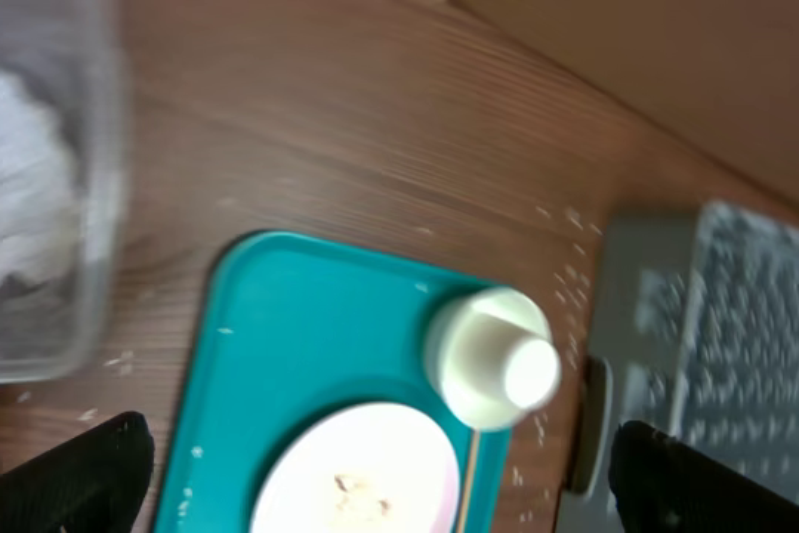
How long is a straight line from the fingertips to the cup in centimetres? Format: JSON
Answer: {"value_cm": 28.7}
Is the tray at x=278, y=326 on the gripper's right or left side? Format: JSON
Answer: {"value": "left"}
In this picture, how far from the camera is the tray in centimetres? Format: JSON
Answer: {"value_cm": 36.3}
